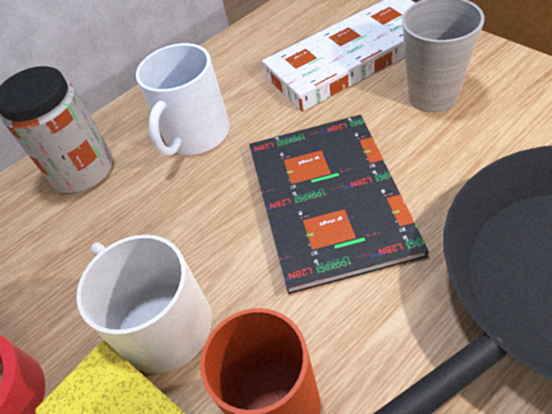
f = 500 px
Measured in 3D, the distance from the book at pixel x=333, y=204 to the surface at x=191, y=320 is 186 millimeters.
Looking at the surface at x=212, y=18 and the mug at pixel x=185, y=105, what sits nearer the lens is the mug at pixel x=185, y=105.
The surface at x=455, y=354 lies at a distance from the jar at pixel x=54, y=128 of about 430 millimeters.
The book at pixel x=333, y=204 is at a depth of 510 millimeters.
